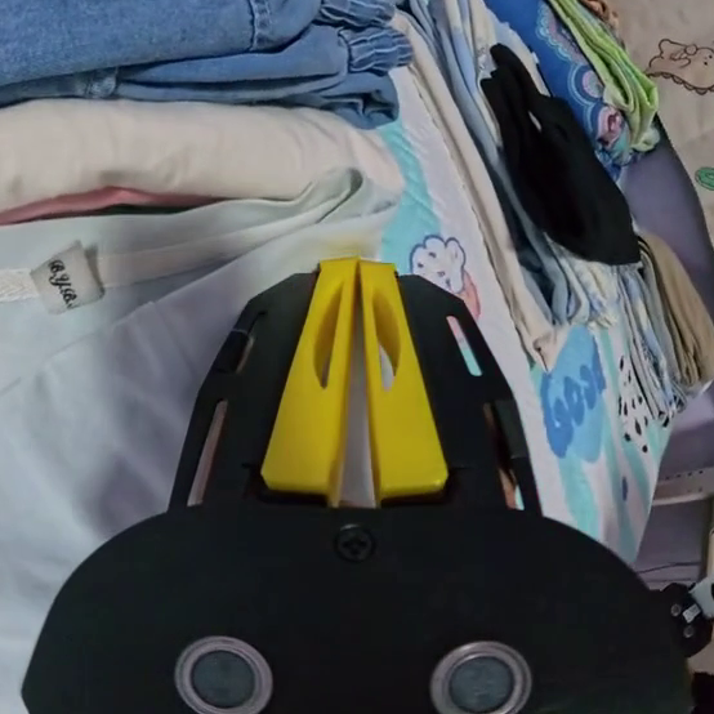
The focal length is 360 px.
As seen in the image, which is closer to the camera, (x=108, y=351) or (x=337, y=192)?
(x=108, y=351)

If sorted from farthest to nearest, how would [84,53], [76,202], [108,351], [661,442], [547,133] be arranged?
[661,442]
[547,133]
[108,351]
[76,202]
[84,53]

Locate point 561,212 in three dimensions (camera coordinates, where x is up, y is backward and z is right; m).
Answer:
(0.122, -0.277, 0.187)

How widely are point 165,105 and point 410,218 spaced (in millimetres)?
184

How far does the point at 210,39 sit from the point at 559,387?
1.420 feet

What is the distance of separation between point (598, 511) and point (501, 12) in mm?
856

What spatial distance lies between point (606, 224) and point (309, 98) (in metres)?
0.343

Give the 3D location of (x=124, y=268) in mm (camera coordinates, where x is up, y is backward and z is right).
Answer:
(29, -120, -90)

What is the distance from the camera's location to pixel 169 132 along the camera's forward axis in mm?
95

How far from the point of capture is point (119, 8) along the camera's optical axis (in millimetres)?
64

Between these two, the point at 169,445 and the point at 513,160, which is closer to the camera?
the point at 169,445

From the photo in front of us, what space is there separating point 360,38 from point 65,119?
0.160 metres

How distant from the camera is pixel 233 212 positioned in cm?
13.5

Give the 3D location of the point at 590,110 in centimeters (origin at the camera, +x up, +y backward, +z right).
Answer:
(40.7, -45.1, 42.2)

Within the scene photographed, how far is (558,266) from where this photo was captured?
0.980 ft

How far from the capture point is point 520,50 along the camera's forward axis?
0.327 meters

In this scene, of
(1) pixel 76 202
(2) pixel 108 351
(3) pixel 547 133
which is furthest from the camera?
(3) pixel 547 133

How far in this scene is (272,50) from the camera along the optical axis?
112 mm

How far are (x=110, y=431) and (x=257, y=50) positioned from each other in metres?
0.160

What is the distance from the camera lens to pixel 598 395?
0.468m

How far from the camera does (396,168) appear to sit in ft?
0.671

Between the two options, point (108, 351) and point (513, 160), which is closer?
point (108, 351)

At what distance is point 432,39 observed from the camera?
0.272 meters
